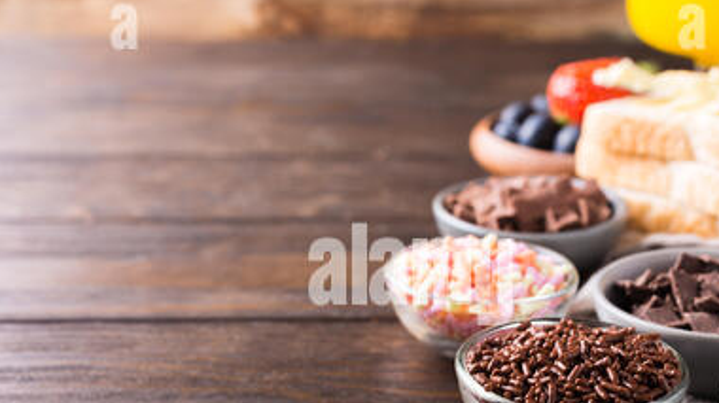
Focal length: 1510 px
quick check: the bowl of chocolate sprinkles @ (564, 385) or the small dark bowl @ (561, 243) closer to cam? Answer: the bowl of chocolate sprinkles
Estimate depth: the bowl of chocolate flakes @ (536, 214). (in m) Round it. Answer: 0.73 meters
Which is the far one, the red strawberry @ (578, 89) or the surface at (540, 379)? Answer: the red strawberry @ (578, 89)
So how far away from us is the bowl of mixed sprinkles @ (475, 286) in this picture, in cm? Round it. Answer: 65 centimeters
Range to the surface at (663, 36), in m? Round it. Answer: 0.83 meters
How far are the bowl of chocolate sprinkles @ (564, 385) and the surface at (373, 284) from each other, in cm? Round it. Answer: 18 centimeters
